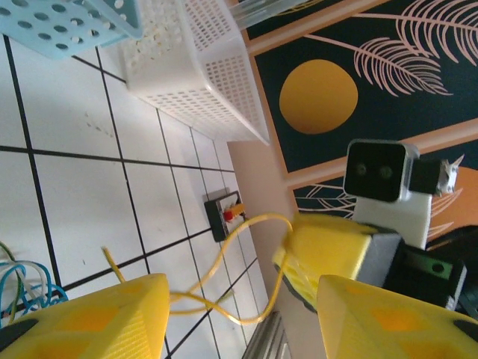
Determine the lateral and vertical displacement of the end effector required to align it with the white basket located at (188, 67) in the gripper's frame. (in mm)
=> left 51 millimeters, then up 43 millimeters
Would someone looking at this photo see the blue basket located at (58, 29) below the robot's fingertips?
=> no
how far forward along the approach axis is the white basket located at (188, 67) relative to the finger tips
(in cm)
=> about 24.1 centimeters
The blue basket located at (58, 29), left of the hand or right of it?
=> left
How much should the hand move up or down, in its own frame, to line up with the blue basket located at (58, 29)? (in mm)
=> up 76 millimeters
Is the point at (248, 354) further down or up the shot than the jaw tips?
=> down
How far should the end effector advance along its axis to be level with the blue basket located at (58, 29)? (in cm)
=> about 17.1 centimeters
